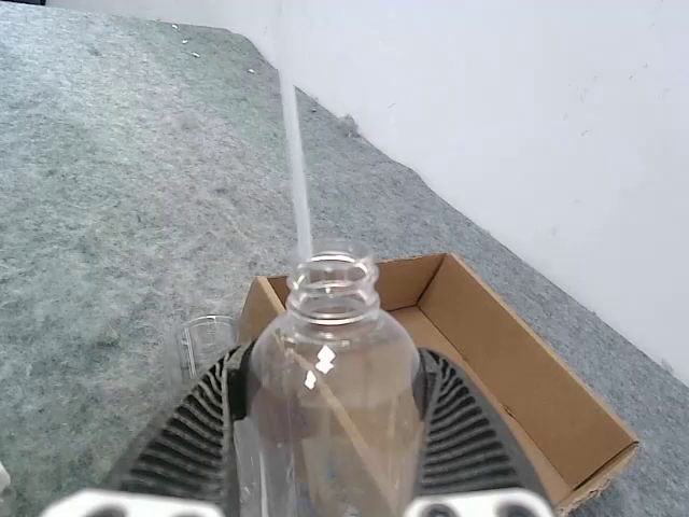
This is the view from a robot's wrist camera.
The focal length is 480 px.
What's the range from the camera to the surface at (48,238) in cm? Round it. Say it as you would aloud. twenty-seven centimetres
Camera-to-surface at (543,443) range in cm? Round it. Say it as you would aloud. twenty-nine centimetres
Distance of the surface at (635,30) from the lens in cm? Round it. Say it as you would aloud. thirty-seven centimetres
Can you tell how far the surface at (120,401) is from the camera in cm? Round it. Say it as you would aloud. twenty-two centimetres
